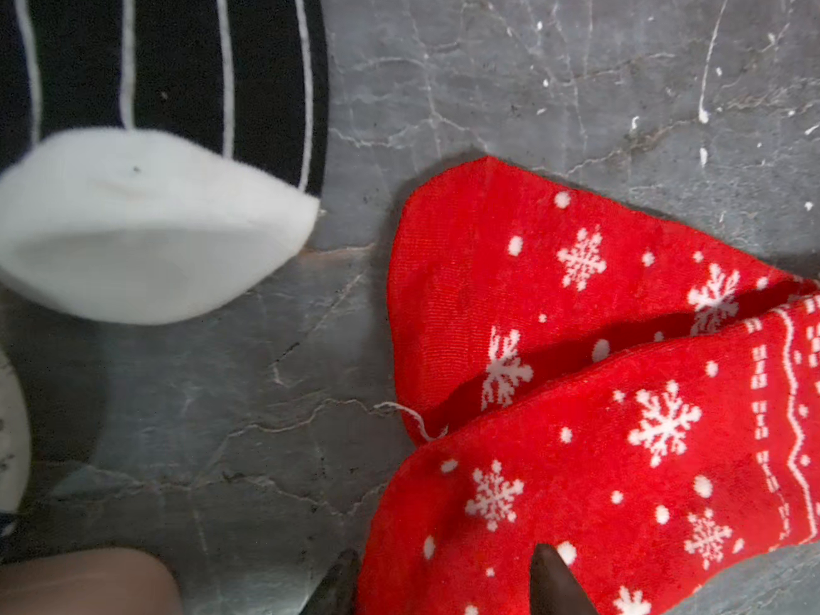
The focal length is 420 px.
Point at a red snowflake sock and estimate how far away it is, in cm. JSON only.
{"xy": [721, 446], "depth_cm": 13.1}
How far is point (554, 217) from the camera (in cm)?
12.3
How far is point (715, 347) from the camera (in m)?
0.13
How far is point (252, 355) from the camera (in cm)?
10.8
